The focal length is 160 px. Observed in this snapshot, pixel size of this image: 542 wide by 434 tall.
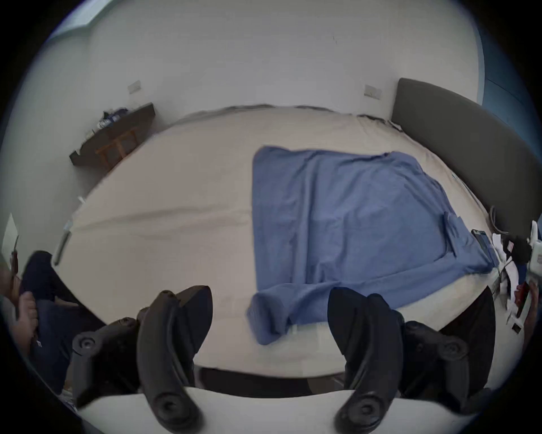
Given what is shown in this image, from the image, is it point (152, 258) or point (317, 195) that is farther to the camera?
point (317, 195)

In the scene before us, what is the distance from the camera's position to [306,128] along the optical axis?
687 mm

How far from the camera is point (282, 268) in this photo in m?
0.23

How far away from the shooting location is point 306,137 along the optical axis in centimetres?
59.3

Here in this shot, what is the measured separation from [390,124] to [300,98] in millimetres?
843

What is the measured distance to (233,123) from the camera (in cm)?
76.7

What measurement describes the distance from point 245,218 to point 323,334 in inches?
9.11

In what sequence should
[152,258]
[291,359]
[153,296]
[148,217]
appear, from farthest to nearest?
[148,217] > [152,258] > [153,296] > [291,359]

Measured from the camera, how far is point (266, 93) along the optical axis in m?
1.06

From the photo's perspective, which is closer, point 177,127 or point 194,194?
point 194,194

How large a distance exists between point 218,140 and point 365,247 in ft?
2.10

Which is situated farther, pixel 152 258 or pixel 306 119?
pixel 306 119

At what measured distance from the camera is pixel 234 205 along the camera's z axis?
32.6 cm

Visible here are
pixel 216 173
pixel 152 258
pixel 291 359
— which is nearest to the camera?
pixel 291 359

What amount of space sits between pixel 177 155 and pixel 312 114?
0.89 metres

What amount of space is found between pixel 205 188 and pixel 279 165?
206 millimetres

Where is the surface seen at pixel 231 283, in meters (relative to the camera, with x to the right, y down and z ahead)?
(-0.059, 0.096, 0.217)

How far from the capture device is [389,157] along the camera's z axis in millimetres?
461

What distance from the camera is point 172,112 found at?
43.39 inches

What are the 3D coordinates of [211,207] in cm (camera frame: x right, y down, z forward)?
(-12.5, -2.1, 32.3)

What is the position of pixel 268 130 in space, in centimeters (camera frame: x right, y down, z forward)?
(-1.1, -39.1, 65.5)

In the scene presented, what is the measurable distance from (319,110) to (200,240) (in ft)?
4.29

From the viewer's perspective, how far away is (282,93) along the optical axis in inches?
41.66
